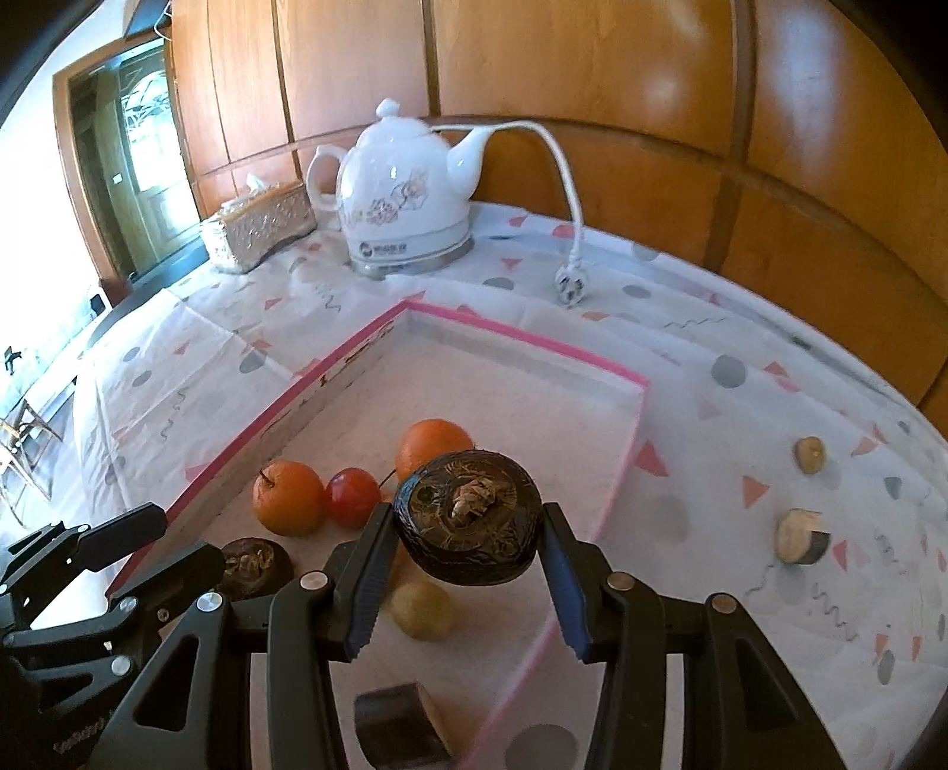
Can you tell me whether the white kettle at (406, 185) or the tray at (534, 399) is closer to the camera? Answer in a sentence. I'd say the tray.
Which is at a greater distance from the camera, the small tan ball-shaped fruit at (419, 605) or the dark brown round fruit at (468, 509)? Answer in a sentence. It would be the small tan ball-shaped fruit.
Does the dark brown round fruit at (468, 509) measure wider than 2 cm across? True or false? true
